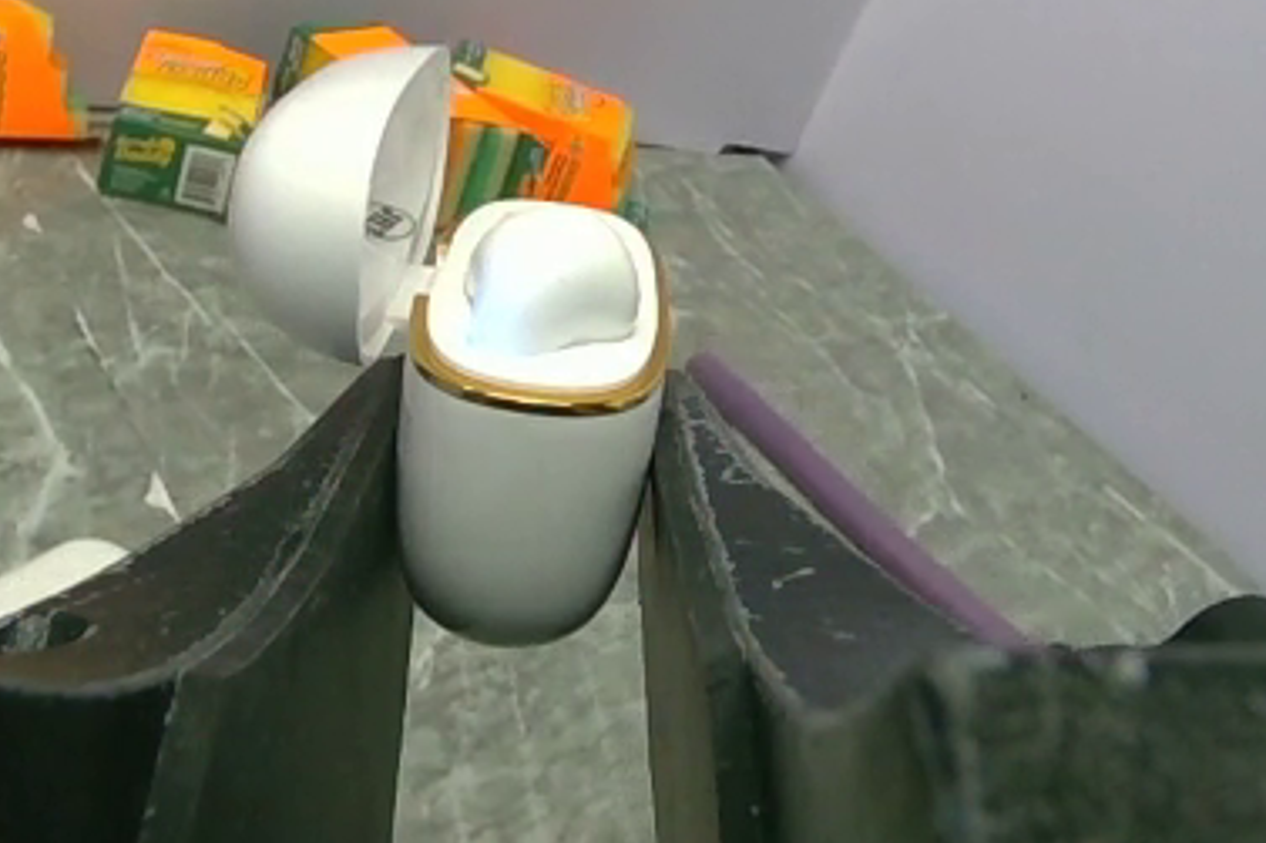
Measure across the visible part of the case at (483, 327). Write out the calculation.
True span ~ 5.8 cm
Opposite edges: (341, 62), (617, 578)
Apparent span = sqrt((617 - 341)**2 + (578 - 62)**2) = 585 px
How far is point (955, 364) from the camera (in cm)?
88.4
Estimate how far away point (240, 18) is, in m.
0.809
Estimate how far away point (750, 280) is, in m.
0.879
